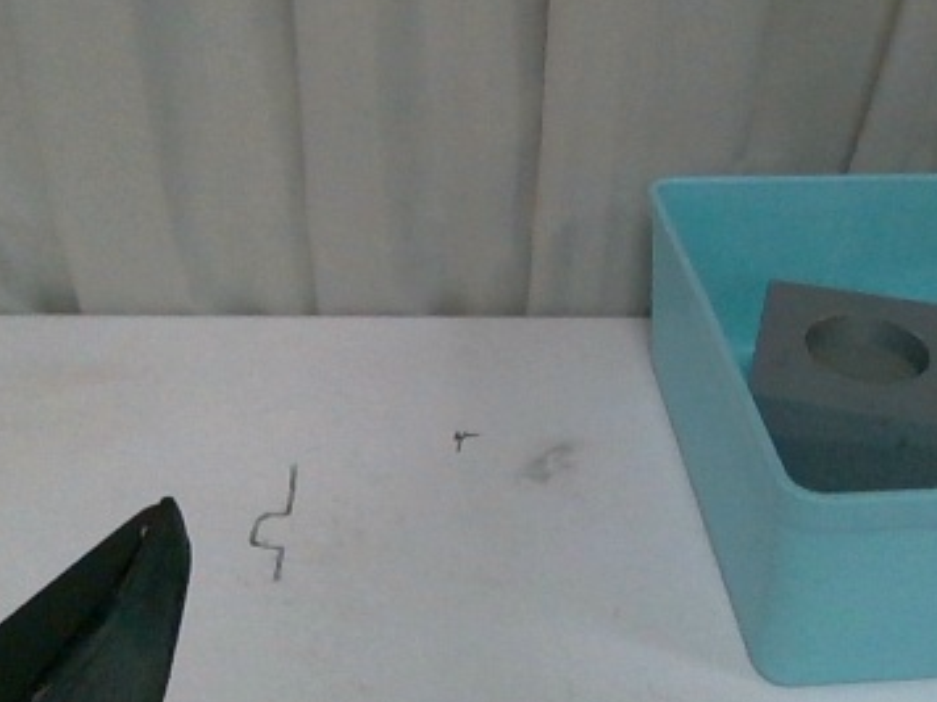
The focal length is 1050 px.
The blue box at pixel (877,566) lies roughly 286 mm from the fingertips.
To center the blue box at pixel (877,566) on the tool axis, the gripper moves 119 mm right and 186 mm down.
